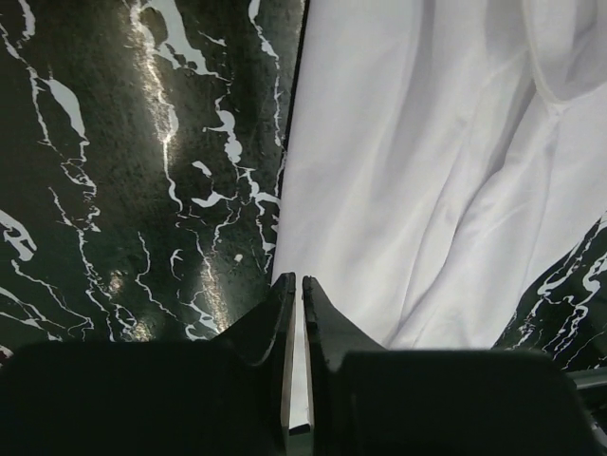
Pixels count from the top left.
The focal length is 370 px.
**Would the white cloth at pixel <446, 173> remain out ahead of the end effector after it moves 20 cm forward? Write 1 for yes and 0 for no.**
0

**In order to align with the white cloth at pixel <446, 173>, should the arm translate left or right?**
right

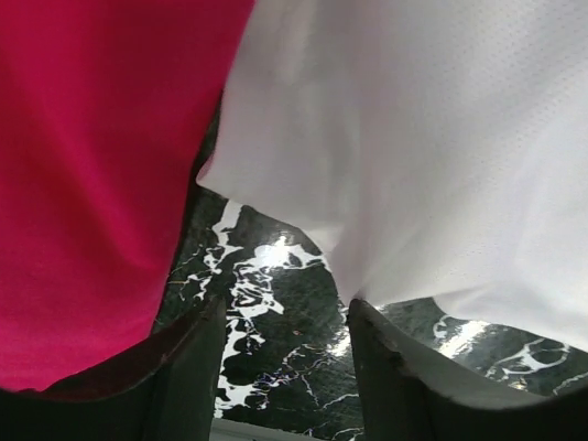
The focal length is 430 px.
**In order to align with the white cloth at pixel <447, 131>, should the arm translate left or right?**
right

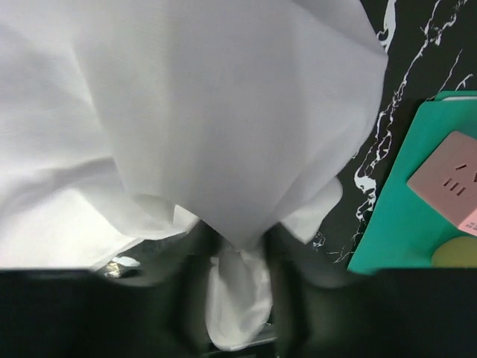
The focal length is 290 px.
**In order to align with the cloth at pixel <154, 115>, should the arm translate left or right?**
left

